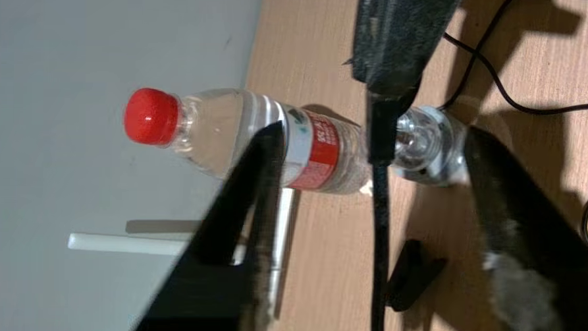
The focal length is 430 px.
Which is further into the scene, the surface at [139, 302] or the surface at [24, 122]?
the surface at [139, 302]

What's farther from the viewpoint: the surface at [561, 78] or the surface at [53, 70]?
the surface at [53, 70]

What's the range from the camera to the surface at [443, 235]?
33.1 centimeters

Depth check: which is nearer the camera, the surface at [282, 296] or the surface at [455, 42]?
the surface at [455, 42]

